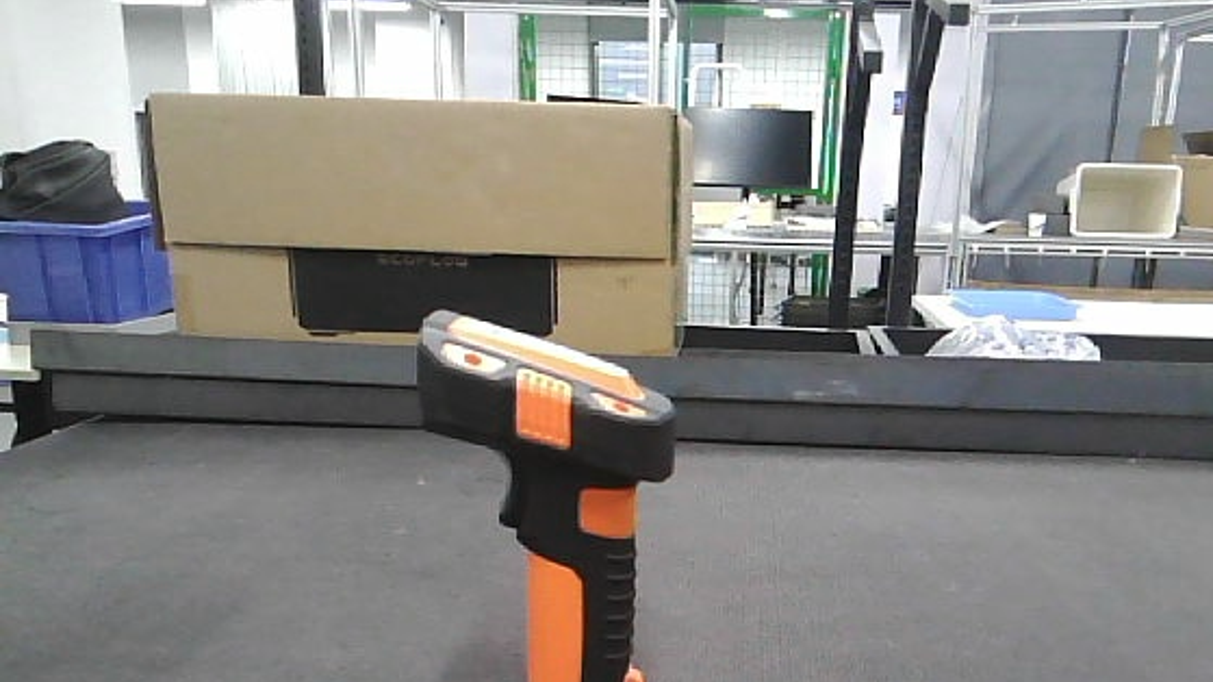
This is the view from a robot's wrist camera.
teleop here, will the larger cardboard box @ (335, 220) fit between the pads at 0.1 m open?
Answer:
No.
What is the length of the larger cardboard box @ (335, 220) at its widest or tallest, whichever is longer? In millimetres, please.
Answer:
Roughly 480 mm.
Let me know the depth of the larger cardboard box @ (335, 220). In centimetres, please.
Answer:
Roughly 98 cm.
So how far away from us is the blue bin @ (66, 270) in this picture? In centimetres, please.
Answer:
Roughly 166 cm.
